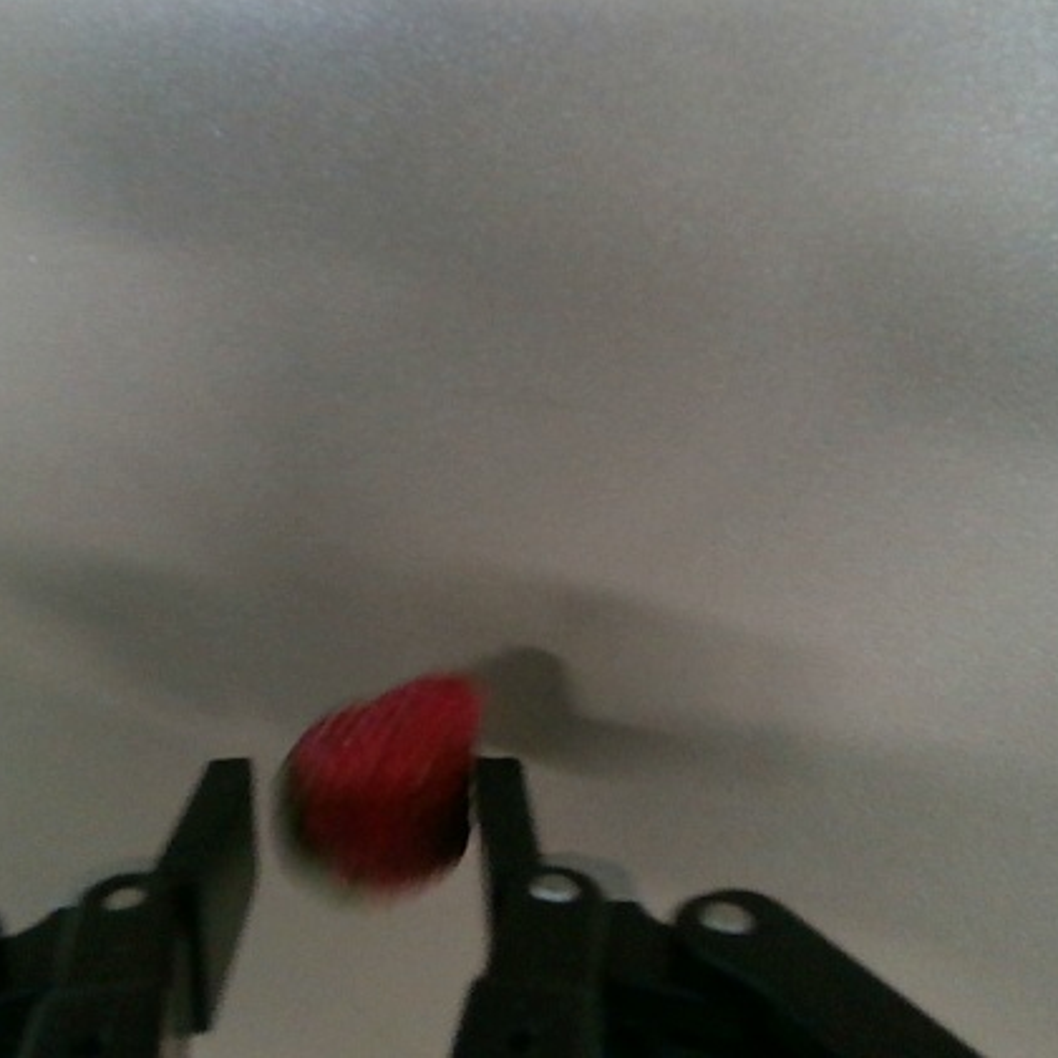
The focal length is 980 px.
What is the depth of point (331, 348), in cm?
16.2
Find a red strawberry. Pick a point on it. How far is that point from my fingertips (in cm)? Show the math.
Where the fingertips would meet: pixel (362, 812), depth ≈ 16.4 cm
Red strawberry: pixel (379, 774), depth ≈ 14.3 cm
Ahead = object depth − fingertip depth = 14.3 − 16.4 = -2.1 cm
Right of the fingertips ≈ 0.4 cm
Down from the fingertips ≈ -1.3 cm
Total distance = √(ahead² + right² + down²) = √((-2.1)² + 0.4² + (-1.3)²) = 2.5 cm
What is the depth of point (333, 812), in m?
0.142
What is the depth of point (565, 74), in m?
0.134
